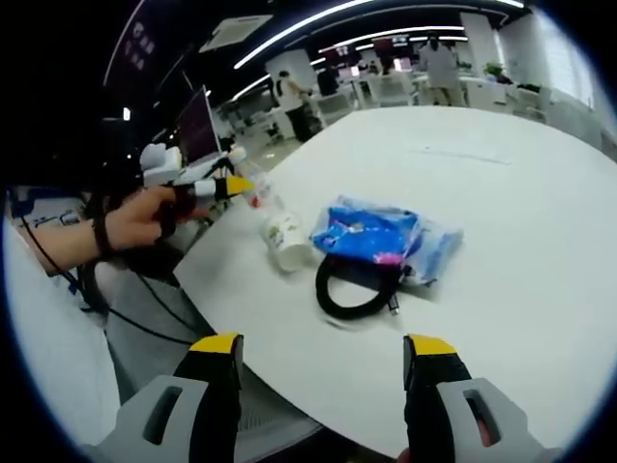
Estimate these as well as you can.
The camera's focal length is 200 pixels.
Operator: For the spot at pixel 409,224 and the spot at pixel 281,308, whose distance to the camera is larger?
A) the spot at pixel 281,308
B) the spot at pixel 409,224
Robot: A)
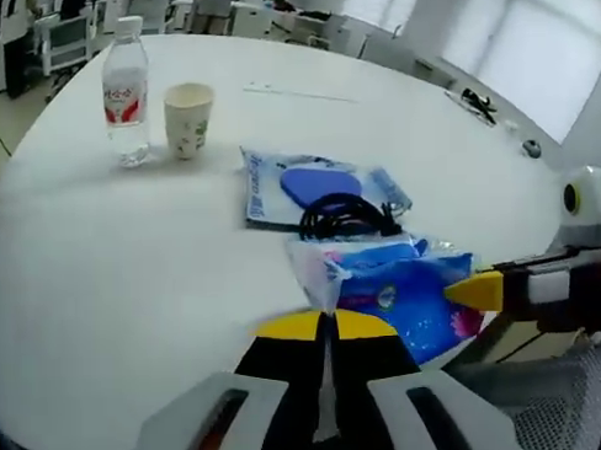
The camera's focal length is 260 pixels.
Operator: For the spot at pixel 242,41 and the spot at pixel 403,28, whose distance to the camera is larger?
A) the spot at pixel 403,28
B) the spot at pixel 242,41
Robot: A)
